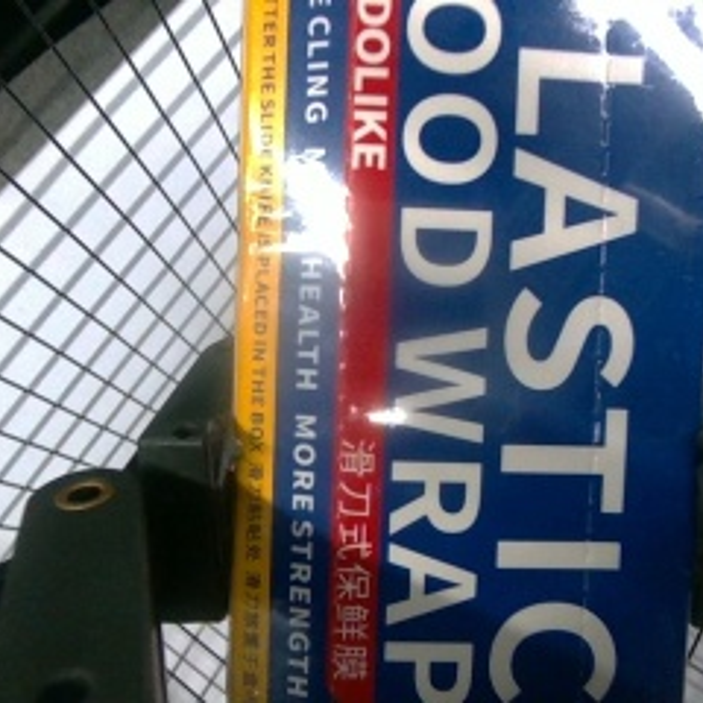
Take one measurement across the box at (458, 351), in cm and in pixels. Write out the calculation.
True span ≈ 4.6 cm
Edges: (238, 345), (701, 359)
Span in pixels = √((701 - 238)² + (359 - 345)²) = 463 px
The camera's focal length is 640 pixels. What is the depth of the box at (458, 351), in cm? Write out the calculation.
Distance from the camera = focal length × true span / span in pixels = 640 × 4.6 / 463 = 6.4 cm
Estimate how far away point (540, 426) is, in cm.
6.4
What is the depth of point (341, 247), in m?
0.062
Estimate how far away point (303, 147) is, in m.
0.062
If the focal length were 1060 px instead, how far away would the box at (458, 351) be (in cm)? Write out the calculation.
Distance from the camera = focal length × true span / span in pixels = 1060 × 4.6 / 463 = 10.5 cm
